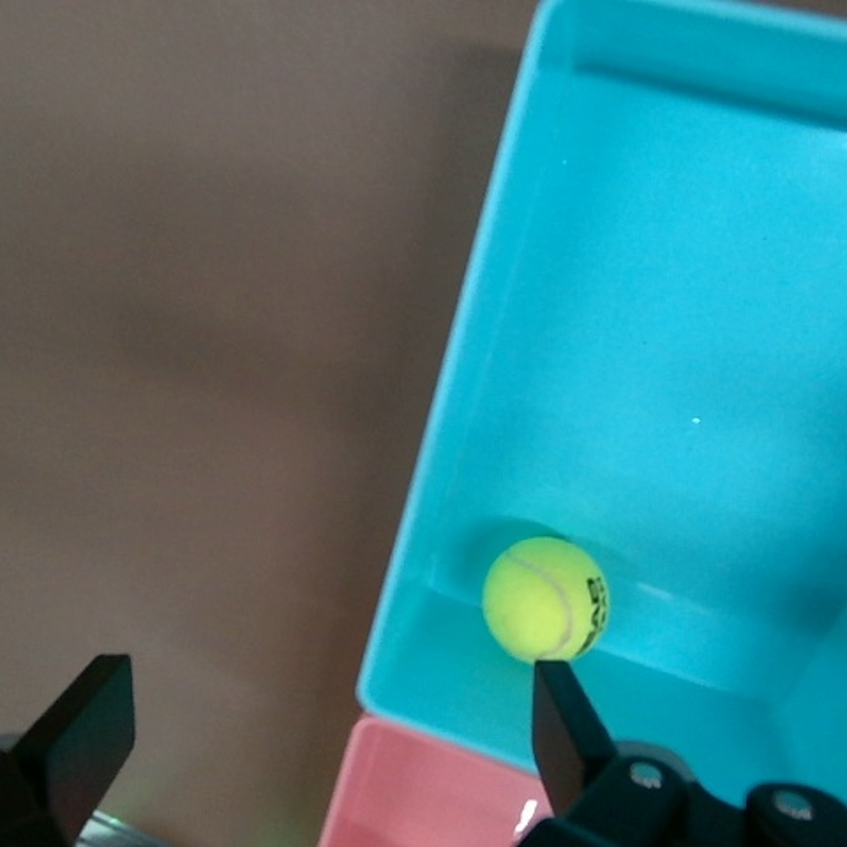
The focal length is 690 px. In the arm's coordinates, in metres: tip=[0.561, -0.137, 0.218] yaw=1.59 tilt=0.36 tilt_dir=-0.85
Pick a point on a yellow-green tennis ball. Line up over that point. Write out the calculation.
Yellow-green tennis ball: at (546, 599)
Where the gripper would land: (459, 430)
Error right in the picture ≈ 0.046 m
Error up in the picture ≈ -0.082 m
Picture right, in the arm's axes = (cos(yaw), sin(yaw)) = (cos(1.59), sin(1.59)) = (-0.019, 1.000)
Picture up, in the arm's axes = (-sin(yaw), cos(yaw)) = (-1.000, -0.019)
Move = error right × picture right + error up × picture up = 0.046 × (-0.019, 1.000) + (-0.082) × (-1.000, -0.019) = (0.081, 0.048) m
New position = tip + move = (0.561, -0.137) + (0.081, 0.048) = (0.642, -0.089) m
Length of the move = √(0.081² + 0.048²) = 0.094 m
Lined up to begin with (within 0.02 m)? 0.094 ≥ 0.02, so no
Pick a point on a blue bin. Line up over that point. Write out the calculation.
Blue bin: at (690, 387)
Where the gripper would land: (459, 430)
Error right in the picture ≈ 0.106 m
Error up in the picture ≈ 0.016 m
Picture right, in the arm's axes = (cos(yaw), sin(yaw)) = (cos(1.59), sin(1.59)) = (-0.019, 1.000)
Picture up, in the arm's axes = (-sin(yaw), cos(yaw)) = (-1.000, -0.019)
Move = error right × picture right + error up × picture up = 0.106 × (-0.019, 1.000) + 0.016 × (-1.000, -0.019) = (-0.018, 0.106) m
New position = tip + move = (0.561, -0.137) + (-0.018, 0.106) = (0.543, -0.031) m
Length of the move = √((-0.018)² + 0.106²) = 0.108 m
Lined up to begin with (within 0.02 m)? 0.108 ≥ 0.02, so no
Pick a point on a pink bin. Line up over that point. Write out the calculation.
Pink bin: at (412, 789)
Where the gripper would land: (459, 430)
Error right in the picture ≈ -0.034 m
Error up in the picture ≈ -0.286 m
Picture right, in the arm's axes = (cos(yaw), sin(yaw)) = (cos(1.59), sin(1.59)) = (-0.019, 1.000)
Picture up, in the arm's axes = (-sin(yaw), cos(yaw)) = (-1.000, -0.019)
Move = error right × picture right + error up × picture up = -0.034 × (-0.019, 1.000) + (-0.286) × (-1.000, -0.019) = (0.287, -0.029) m
New position = tip + move = (0.561, -0.137) + (0.287, -0.029) = (0.848, -0.166) m
Length of the move = √(0.287² + (-0.029)²) = 0.288 m
Lined up to begin with (within 0.02 m)? 0.288 ≥ 0.02, so no
